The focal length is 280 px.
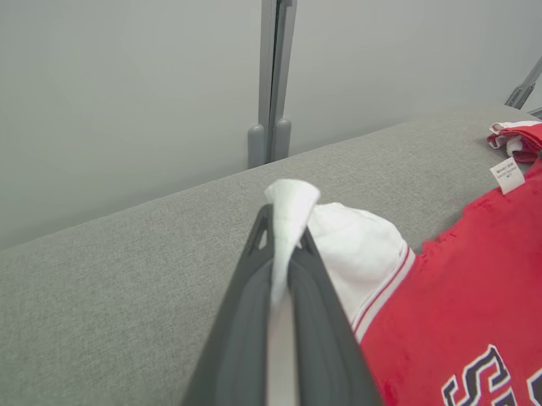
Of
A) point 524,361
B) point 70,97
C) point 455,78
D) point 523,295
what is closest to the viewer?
point 524,361

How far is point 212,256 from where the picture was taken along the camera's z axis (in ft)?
0.850

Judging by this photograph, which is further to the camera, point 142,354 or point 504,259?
point 504,259

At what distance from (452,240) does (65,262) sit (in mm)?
367

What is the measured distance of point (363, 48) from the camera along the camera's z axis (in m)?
0.596

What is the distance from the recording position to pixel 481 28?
691mm

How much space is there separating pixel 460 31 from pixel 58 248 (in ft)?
3.109

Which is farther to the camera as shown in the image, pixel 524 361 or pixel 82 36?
pixel 82 36

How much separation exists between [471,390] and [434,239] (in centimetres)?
13.1

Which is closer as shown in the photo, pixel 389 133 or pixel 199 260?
pixel 199 260

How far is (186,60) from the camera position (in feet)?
1.519

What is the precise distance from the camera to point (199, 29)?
1.439ft

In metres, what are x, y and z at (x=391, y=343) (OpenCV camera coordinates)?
(0.089, 0.104, 0.201)

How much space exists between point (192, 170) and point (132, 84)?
0.714 ft

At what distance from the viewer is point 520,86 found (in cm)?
98.2

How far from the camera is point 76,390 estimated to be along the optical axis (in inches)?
7.39

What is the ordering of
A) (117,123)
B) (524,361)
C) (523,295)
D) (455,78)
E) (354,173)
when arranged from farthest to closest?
(455,78)
(117,123)
(354,173)
(523,295)
(524,361)

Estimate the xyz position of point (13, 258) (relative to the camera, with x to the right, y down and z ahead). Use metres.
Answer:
(-0.242, 0.052, 0.265)

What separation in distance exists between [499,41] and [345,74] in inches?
22.24

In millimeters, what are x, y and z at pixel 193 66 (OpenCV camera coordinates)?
(-134, -236, 474)

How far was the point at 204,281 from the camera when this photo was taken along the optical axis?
0.791 ft

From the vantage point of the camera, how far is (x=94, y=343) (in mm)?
209

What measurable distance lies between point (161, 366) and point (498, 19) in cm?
106.4
